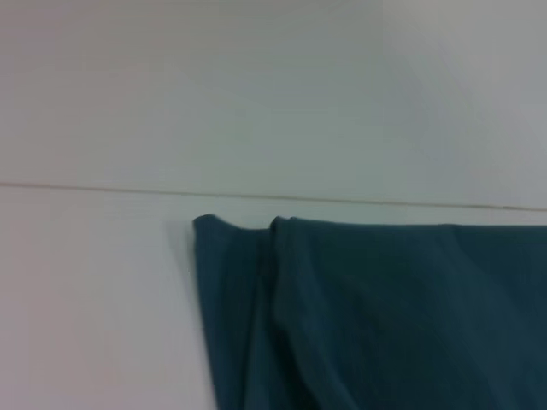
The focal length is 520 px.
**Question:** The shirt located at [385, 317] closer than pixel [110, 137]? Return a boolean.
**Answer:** True

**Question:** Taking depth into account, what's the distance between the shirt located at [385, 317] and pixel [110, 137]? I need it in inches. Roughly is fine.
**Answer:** Somewhere around 8 in.

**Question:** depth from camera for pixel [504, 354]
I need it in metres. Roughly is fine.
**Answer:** I'd estimate 0.28 m.

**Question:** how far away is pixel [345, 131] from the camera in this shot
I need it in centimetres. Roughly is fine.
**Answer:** Depth: 40 cm.

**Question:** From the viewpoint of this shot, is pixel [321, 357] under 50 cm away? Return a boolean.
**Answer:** True

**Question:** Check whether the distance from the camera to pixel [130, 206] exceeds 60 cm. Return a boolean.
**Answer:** False

